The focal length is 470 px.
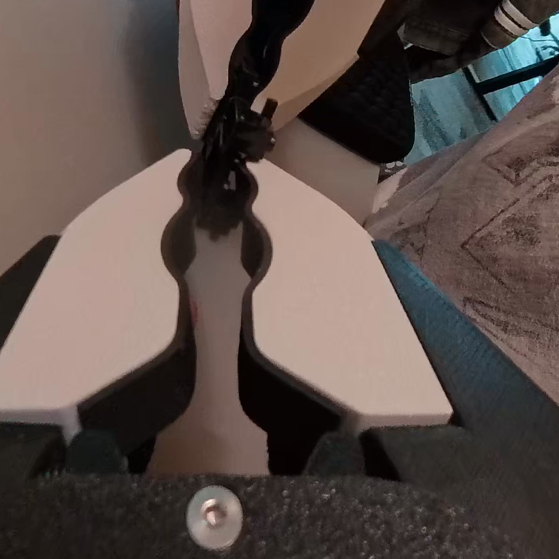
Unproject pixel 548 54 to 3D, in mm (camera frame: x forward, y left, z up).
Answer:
(3950, -2227, 1915)

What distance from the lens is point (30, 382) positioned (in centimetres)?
6.6

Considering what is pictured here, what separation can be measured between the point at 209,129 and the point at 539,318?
0.462 feet

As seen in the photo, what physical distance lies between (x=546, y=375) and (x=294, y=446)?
5.55 inches

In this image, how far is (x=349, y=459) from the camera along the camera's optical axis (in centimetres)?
6.4

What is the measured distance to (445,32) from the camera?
816 millimetres

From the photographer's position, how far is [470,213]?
0.749ft

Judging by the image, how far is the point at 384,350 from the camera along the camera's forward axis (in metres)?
0.078

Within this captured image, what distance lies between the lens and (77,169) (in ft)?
0.538

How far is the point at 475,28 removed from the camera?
813 millimetres

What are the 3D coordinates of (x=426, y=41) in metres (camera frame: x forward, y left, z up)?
(0.838, -0.268, 0.444)

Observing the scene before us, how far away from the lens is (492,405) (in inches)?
2.89

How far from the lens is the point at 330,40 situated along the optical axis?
0.142 meters

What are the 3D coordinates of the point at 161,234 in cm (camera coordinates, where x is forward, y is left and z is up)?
(9.2, 2.4, 1.0)
